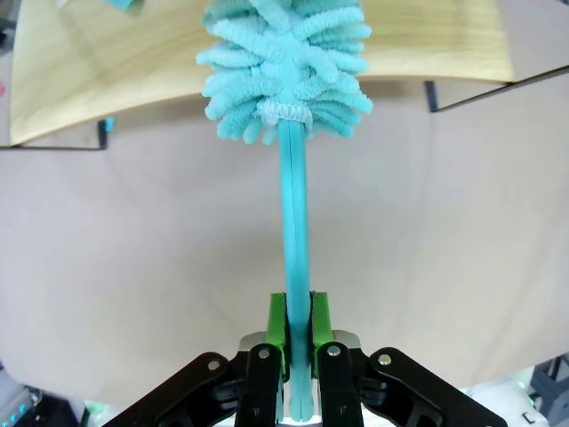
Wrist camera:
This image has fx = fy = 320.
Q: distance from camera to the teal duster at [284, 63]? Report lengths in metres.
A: approximately 0.114 m
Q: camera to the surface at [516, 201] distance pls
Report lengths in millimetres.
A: approximately 349 mm
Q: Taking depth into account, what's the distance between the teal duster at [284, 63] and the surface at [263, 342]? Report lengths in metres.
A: approximately 0.105 m
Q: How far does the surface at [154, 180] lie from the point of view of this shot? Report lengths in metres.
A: approximately 0.353 m
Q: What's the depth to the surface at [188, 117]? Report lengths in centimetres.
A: approximately 34.2 cm
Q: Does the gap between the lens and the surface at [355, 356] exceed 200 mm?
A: no
